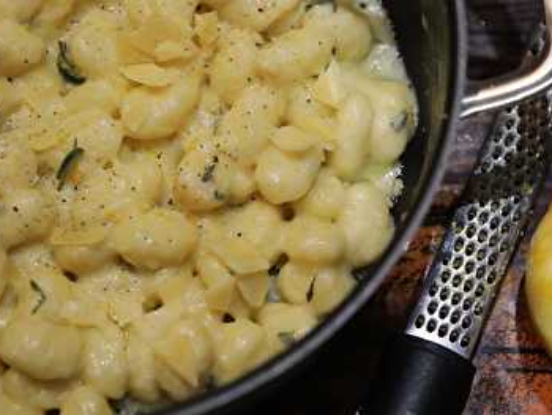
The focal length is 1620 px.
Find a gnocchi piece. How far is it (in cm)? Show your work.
Pixel: (155, 239)
Opposite edges: (108, 242), (196, 235)
Apparent span = sqrt((196 - 108)^2 + (242 - 235)^2) = 88 px
True span: about 3.2 cm
Distance = focal length * true span / apparent span = 1620 * 3.2 / 88 = 58.9 cm
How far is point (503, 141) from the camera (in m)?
0.66
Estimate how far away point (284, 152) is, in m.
0.59
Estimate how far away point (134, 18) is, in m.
0.61
